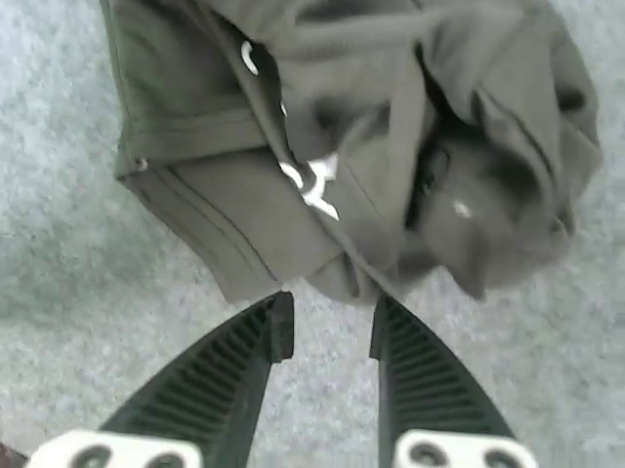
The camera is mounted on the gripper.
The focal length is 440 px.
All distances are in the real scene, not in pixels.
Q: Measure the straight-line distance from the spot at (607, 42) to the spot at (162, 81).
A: Approximately 0.195 meters.
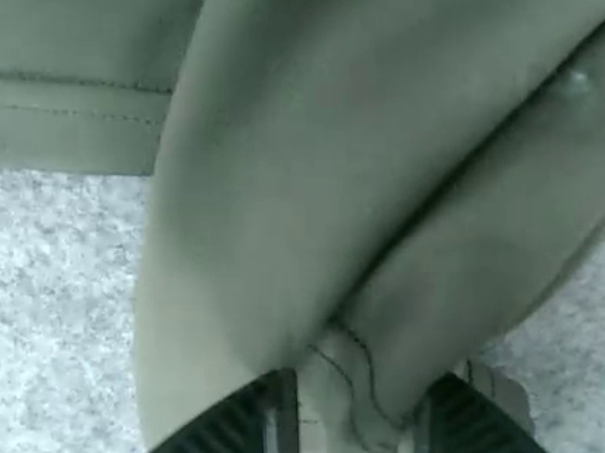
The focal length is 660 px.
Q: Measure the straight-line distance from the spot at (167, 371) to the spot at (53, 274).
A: Approximately 0.037 meters.
